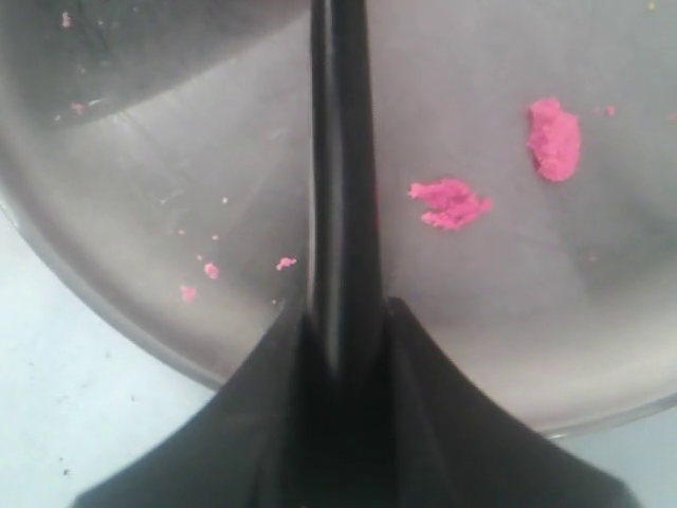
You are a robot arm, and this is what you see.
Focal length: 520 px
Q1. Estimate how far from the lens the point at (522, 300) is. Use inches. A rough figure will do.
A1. 5 in

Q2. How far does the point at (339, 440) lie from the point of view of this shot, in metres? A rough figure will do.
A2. 0.10 m

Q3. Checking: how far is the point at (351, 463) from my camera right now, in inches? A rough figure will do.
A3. 4 in

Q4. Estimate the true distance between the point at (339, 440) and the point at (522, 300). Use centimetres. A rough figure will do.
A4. 6 cm

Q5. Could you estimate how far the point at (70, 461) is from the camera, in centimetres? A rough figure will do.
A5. 14 cm

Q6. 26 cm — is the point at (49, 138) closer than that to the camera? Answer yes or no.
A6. Yes

